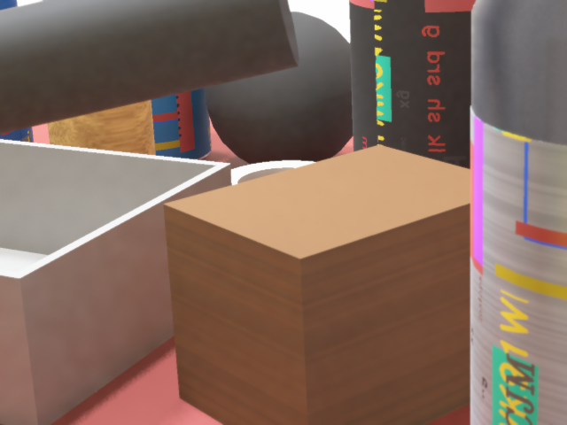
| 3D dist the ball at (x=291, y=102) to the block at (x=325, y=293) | 21 cm |
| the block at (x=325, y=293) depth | 28 cm |
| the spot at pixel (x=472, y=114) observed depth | 21 cm |
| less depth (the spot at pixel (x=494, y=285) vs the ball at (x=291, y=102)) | the spot at pixel (x=494, y=285) |
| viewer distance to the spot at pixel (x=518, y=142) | 19 cm |
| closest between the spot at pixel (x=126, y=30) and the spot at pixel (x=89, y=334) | the spot at pixel (x=126, y=30) |
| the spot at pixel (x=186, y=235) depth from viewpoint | 31 cm |
